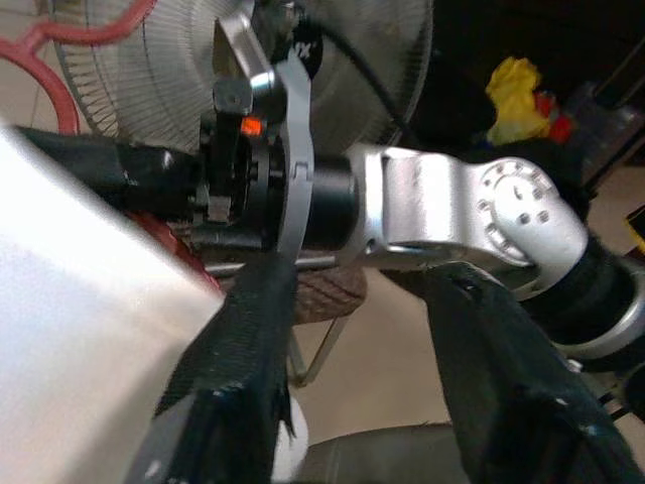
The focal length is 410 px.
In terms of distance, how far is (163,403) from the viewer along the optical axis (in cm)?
6.1

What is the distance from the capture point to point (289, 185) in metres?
0.161

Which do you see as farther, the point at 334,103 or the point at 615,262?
the point at 334,103

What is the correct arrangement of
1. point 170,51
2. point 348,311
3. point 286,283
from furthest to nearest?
1. point 348,311
2. point 170,51
3. point 286,283

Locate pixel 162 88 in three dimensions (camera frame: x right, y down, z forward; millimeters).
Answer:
(-186, -176, 463)

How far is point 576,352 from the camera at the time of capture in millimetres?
222

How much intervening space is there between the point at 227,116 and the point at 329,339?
27.40 inches

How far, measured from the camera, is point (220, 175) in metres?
0.162

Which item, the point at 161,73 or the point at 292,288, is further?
the point at 161,73

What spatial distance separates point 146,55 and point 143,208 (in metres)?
0.366

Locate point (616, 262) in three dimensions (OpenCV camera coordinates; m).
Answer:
(0.156, 0.011, 0.215)

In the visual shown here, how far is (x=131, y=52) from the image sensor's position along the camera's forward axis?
43.6 cm

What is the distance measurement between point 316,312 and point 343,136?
1.141ft

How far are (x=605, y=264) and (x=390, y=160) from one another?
0.419 feet

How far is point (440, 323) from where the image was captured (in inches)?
3.66

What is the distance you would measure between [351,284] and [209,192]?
0.574 meters

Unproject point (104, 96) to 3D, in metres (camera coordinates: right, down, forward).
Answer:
(-0.245, -0.161, 0.446)

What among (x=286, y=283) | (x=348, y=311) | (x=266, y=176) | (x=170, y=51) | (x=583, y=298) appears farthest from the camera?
(x=348, y=311)

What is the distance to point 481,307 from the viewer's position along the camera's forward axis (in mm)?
74

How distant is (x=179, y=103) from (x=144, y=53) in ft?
0.202

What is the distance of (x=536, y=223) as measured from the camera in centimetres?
19.0

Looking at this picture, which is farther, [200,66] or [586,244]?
[200,66]

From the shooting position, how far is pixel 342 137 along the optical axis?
0.479 meters
